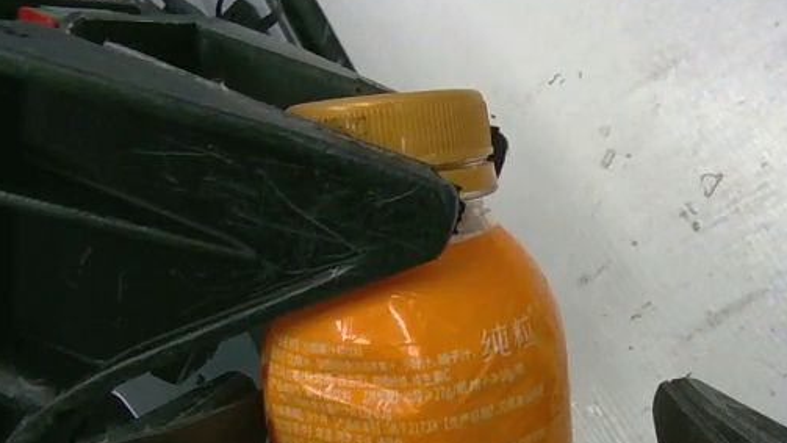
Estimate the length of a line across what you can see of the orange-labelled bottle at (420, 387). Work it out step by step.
Physical span ≈ 5.7 cm
Opposite edges: (266, 397), (566, 378)
Apparent span = √((566 - 266)² + (397 - 378)²) = 301 px
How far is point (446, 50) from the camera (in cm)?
44.6
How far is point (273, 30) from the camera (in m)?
0.510
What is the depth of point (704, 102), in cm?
37.4
